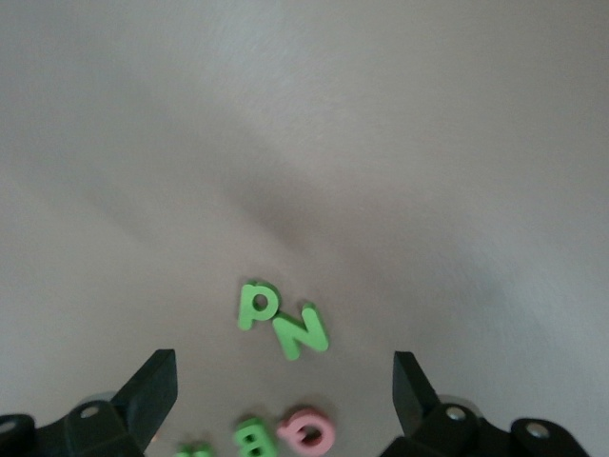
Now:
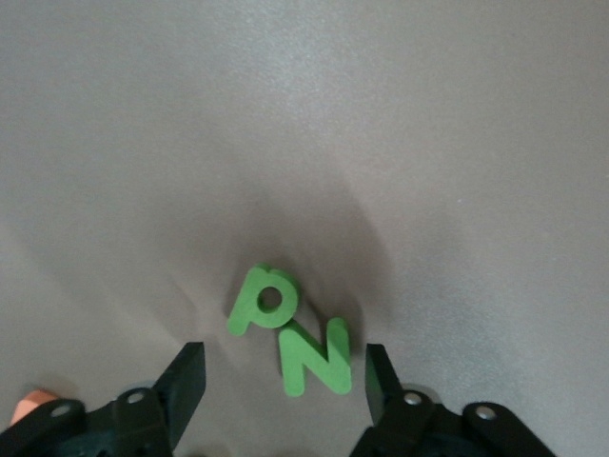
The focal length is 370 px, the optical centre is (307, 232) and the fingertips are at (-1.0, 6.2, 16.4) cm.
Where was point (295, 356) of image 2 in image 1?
[286, 334]
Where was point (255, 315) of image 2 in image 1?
[254, 314]
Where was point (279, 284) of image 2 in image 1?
[263, 291]
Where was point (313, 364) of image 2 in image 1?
[299, 336]
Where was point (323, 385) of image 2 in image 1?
[310, 347]
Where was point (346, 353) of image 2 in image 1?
[318, 323]
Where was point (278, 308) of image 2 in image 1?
[267, 306]
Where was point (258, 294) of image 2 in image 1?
[252, 300]
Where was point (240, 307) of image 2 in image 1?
[243, 311]
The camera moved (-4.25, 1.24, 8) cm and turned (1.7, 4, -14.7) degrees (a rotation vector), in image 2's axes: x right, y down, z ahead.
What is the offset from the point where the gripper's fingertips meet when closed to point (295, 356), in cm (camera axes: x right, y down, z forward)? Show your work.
Same point in image 1: (286, 334)
Lens distortion: small
Without the rotation = (286, 334) rotated by (-1.7, -4, 14.7) degrees = (233, 335)
Parallax in x = 233 − 295 = -62 px
Pixels from centre = 233 − 307 = -74 px
Depth = (focal length × move right − pixels from centre × move ahead) / parallax = (370 × (-4.25) − (-74) × 8) / (-62) = (-1572.5 − (-592)) / (-62) = -980.5 / (-62) = 15.8 cm
Right of the camera = (x − centre x) × depth / focal length = (295 − 307) × 15.8 / 370 = -0.5 cm
Down from the camera = (y − centre y) × depth / focal length = (356 − 232) × 15.8 / 370 = 5.3 cm
Offset = (right, down, depth) − fingertips = (-0.5, 5.3, 15.8) − (-1.0, 6.2, 16.4) = (0.5, -0.9, -0.6) cm
If I closed now, would that point be between the fingertips? yes
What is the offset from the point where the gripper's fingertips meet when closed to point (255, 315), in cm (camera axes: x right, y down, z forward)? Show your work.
Same point in image 1: (254, 314)
Lens distortion: small
Without the rotation = (254, 314) rotated by (-1.7, -4, 14.7) degrees = (206, 307)
Parallax in x = 206 − 255 = -49 px
Pixels from centre = 206 − 307 = -101 px
Depth = (focal length × move right − pixels from centre × move ahead) / parallax = (370 × (-4.25) − (-101) × 8) / (-49) = (-1572.5 − (-808)) / (-49) = -764.5 / (-49) = 15.6 cm
Right of the camera = (x − centre x) × depth / focal length = (255 − 307) × 15.6 / 370 = -2.2 cm
Down from the camera = (y − centre y) × depth / focal length = (315 − 232) × 15.6 / 370 = 3.5 cm
Offset = (right, down, depth) − fingertips = (-2.2, 3.5, 15.6) − (-1.0, 6.2, 16.4) = (-1.2, -2.7, -0.8) cm
If I closed now, would that point be between the fingertips? no
